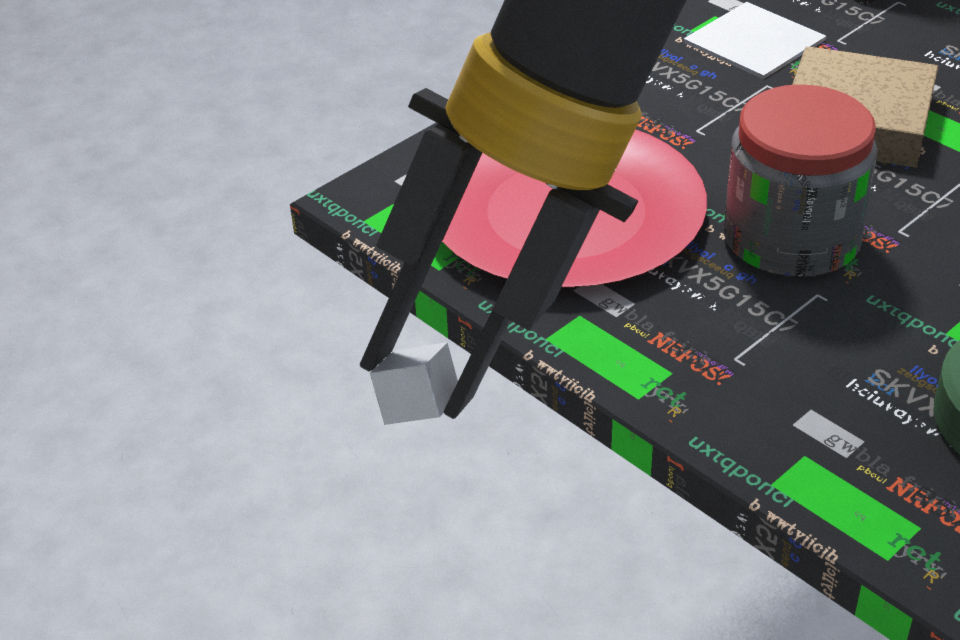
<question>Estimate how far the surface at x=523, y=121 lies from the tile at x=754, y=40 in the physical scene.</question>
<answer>70.9 centimetres.</answer>
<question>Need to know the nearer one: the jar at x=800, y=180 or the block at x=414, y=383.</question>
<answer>The block.</answer>
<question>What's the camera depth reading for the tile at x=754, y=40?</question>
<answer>115.1 centimetres.</answer>
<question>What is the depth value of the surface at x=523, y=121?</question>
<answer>48.9 centimetres.</answer>
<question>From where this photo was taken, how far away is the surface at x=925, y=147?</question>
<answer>104.2 centimetres.</answer>
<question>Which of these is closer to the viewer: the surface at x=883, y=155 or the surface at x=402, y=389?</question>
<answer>The surface at x=402, y=389.</answer>
